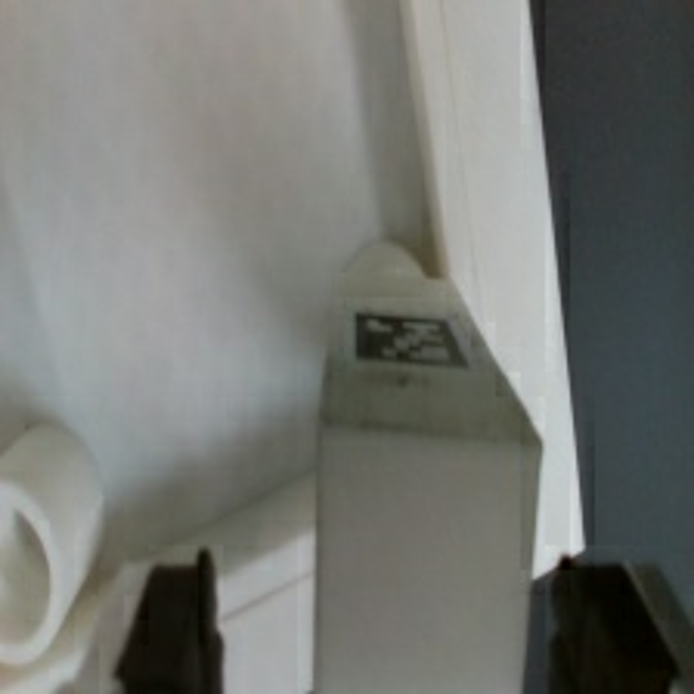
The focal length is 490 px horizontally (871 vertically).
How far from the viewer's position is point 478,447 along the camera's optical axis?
6.8 centimetres

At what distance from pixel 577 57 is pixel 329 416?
0.12 metres

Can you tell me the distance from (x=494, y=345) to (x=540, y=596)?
0.07 metres

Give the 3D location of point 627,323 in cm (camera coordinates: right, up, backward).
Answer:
(9.0, 0.3, -16.1)

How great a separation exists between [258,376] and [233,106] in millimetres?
47

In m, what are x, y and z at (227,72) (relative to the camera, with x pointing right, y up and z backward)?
(-0.036, 0.044, -0.143)

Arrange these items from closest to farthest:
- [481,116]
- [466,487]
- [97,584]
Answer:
[466,487] < [481,116] < [97,584]

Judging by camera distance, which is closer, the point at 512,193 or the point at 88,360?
the point at 512,193

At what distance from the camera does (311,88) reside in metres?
0.14

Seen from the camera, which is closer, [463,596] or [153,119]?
[463,596]

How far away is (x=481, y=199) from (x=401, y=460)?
0.07 meters

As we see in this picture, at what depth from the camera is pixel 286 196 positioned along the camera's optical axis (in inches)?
5.87

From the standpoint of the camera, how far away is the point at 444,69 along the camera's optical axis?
0.12m

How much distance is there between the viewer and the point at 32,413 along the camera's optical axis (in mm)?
157

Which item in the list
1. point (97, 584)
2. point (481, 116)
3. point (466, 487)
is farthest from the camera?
point (97, 584)

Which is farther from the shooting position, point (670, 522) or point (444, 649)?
point (670, 522)

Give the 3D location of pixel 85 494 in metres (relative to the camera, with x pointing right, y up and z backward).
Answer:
(-0.084, -0.027, -0.154)

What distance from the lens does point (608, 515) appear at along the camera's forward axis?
0.562 feet

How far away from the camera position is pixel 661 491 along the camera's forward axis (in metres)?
0.17

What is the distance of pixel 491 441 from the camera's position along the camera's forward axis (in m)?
0.07

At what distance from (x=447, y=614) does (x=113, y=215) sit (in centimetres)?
12.3

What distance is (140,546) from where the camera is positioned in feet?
0.54

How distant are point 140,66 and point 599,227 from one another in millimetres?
142
